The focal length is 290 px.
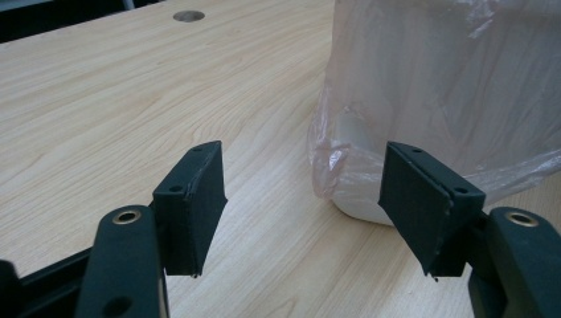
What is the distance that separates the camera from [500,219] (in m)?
0.066

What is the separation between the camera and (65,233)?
190 millimetres

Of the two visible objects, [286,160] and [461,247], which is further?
[286,160]

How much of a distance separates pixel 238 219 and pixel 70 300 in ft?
0.472

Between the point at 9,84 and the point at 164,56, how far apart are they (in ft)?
0.528

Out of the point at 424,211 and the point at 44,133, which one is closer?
the point at 424,211

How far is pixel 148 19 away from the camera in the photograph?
44.3 centimetres

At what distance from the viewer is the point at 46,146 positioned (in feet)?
0.797

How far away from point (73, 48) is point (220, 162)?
1.259ft

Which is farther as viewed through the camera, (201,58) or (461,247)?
(201,58)

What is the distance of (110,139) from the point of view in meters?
0.253

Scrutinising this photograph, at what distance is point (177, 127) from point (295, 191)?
5.06 inches

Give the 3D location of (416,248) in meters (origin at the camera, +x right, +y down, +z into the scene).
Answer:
(0.041, 0.027, 0.085)

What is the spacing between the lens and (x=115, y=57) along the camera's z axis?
1.159 ft

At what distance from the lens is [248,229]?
7.83 inches

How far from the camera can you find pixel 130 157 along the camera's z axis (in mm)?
240

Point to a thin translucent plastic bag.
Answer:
(437,80)

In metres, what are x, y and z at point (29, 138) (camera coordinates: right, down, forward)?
(-0.219, -0.018, 0.249)
